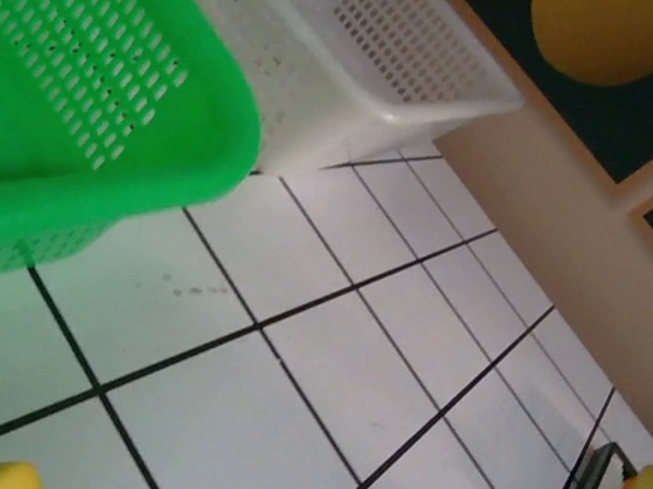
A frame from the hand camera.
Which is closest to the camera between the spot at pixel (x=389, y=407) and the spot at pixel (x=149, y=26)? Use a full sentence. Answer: Depth-wise, of the spot at pixel (x=389, y=407) and the spot at pixel (x=149, y=26), the nearer is the spot at pixel (x=149, y=26).
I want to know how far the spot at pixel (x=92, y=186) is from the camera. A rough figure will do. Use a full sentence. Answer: The range from the camera to the spot at pixel (x=92, y=186) is 168 mm.
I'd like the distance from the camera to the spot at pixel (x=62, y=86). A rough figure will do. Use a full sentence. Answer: From where the picture was taken, the spot at pixel (x=62, y=86) is about 290 mm away.
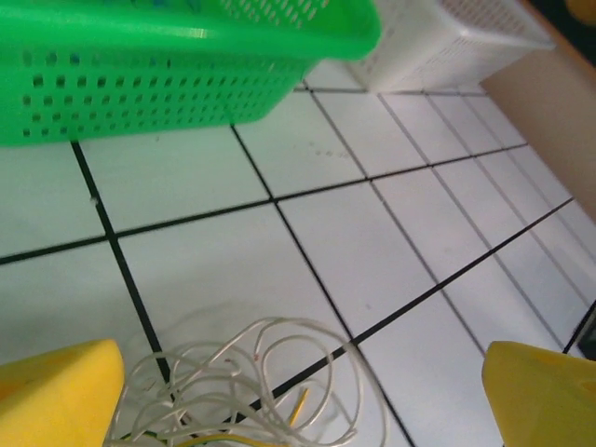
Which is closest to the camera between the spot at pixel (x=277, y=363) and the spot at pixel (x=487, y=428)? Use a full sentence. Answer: Depth-wise, of the spot at pixel (x=277, y=363) and the spot at pixel (x=487, y=428), the nearer is the spot at pixel (x=277, y=363).
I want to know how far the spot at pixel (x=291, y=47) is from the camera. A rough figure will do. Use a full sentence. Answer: The range from the camera to the spot at pixel (x=291, y=47) is 160 mm.
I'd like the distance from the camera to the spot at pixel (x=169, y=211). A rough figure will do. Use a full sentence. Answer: From where the picture was taken, the spot at pixel (x=169, y=211) is about 197 mm away.
